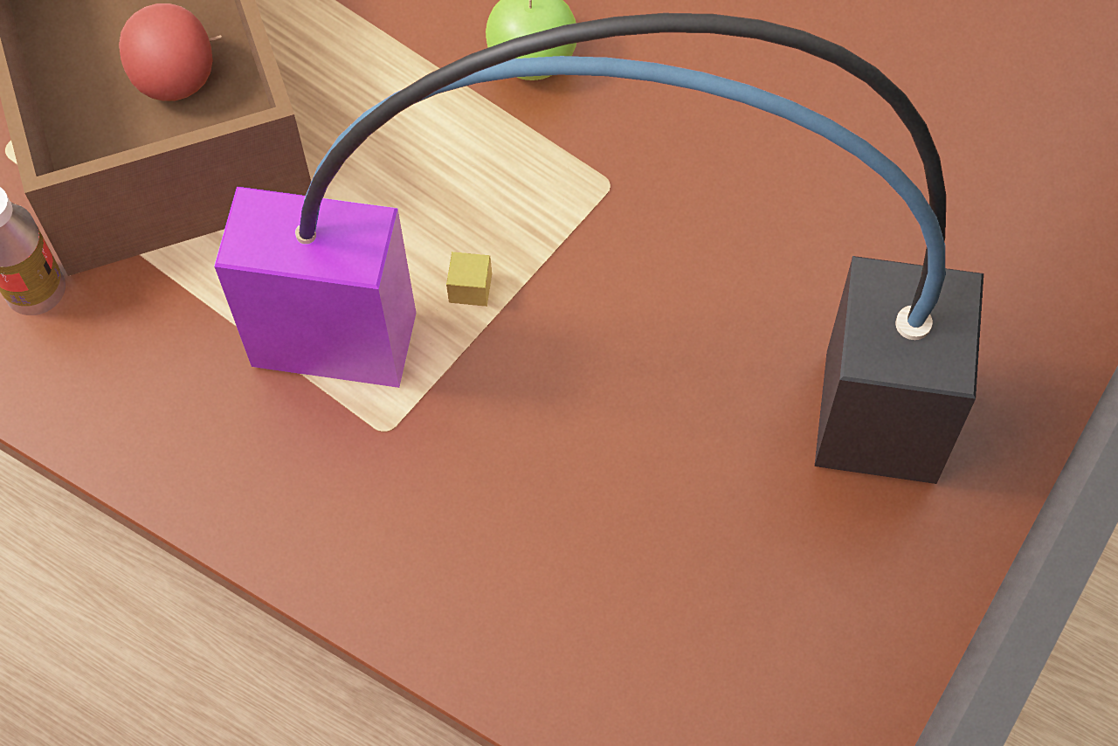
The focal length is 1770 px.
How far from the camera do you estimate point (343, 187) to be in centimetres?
140.9

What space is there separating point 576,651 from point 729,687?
0.356 ft

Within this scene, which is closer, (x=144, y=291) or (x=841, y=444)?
(x=841, y=444)

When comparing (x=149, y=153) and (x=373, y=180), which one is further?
(x=373, y=180)

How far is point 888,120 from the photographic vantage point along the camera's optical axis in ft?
4.702

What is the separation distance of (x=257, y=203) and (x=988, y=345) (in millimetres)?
554

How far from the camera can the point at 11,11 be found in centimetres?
148.2

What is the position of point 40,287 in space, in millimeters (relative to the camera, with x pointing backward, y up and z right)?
(-1336, 64, -390)

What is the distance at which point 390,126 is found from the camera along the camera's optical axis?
1.434 meters

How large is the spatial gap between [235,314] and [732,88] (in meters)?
0.420

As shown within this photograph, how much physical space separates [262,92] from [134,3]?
5.73 inches

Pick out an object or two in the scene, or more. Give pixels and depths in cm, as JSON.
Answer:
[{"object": "block", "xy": [469, 279], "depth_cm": 133.6}]

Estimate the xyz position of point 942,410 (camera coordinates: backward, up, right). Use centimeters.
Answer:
(-118.1, -2.5, 25.5)

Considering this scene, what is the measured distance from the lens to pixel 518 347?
1.345 m

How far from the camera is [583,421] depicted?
131.7cm

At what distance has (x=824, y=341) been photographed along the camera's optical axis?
52.92 inches

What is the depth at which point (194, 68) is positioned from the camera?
4.585ft

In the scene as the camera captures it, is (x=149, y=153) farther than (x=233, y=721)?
No
